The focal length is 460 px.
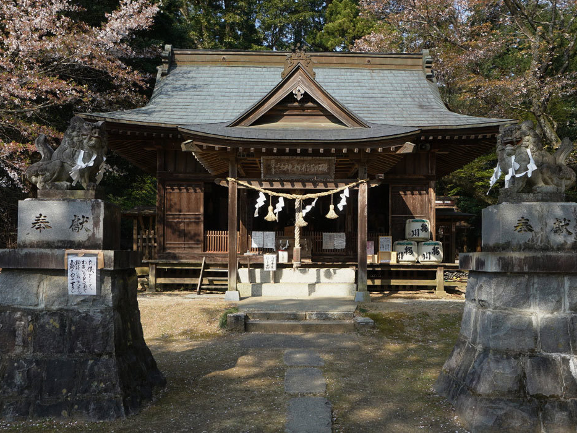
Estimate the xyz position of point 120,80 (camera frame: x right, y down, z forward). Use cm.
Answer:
(-596, -486, 1650)

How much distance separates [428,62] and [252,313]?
42.2ft

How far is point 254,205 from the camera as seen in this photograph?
15769mm

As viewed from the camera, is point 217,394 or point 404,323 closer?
point 217,394

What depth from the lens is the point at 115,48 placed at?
15.9 metres

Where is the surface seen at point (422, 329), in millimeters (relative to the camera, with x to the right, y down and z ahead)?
(2695, 2264, 9083)

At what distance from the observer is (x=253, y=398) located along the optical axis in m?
5.39

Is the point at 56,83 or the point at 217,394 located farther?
the point at 56,83

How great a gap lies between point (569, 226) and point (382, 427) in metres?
2.83

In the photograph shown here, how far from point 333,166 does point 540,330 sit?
8.18 metres

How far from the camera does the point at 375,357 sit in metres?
7.23

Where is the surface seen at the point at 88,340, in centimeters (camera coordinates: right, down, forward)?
(-209, 130, 488)

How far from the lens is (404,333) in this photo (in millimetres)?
8794

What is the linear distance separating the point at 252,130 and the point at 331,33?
22.1m

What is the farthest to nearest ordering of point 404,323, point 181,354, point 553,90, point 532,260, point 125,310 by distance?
point 553,90, point 404,323, point 181,354, point 125,310, point 532,260

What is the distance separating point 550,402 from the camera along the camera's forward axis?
431 centimetres

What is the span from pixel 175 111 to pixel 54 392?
11259mm

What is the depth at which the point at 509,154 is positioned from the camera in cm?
501

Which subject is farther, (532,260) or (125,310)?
(125,310)

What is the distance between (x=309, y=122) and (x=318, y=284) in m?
4.49

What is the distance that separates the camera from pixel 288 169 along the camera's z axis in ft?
39.9

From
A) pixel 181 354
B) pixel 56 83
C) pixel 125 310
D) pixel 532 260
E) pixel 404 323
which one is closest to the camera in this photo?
pixel 532 260

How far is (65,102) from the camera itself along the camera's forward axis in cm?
1491
